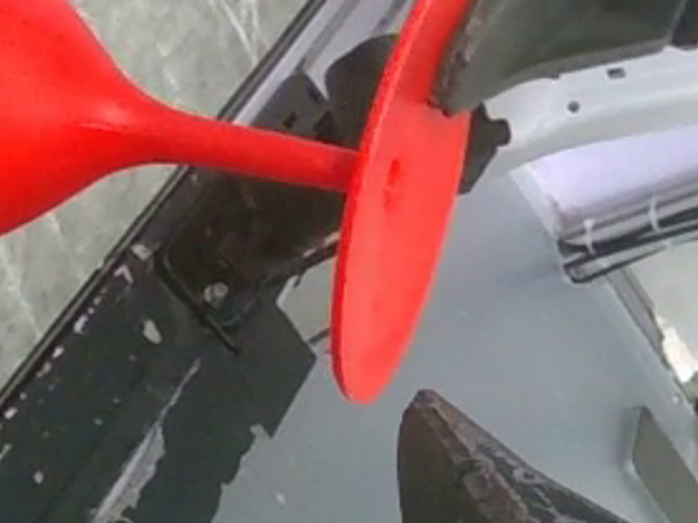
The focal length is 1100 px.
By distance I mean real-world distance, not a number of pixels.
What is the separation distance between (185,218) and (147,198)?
0.073ft

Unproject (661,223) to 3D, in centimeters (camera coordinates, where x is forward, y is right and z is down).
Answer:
(85.5, 23.3, -2.8)

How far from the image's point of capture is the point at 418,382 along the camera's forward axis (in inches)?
26.98

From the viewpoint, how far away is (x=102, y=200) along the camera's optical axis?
52.9 centimetres

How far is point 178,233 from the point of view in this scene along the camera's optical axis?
1.819 ft

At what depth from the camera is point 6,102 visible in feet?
0.598

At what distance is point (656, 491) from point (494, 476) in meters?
0.820

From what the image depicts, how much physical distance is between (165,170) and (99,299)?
0.093 meters

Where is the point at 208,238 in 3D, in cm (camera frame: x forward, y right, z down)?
(56.4, -7.4, -1.2)

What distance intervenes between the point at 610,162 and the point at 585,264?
0.271 feet

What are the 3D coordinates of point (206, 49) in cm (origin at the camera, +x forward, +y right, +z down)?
(62.9, -8.4, -12.3)

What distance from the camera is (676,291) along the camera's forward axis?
1.076m

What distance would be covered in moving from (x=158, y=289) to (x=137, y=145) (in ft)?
1.160

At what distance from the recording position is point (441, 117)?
0.202 m

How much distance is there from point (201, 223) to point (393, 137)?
394mm

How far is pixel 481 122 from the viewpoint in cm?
52.4

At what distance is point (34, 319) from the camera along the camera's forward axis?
0.477m

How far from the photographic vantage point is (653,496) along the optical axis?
87.4 cm
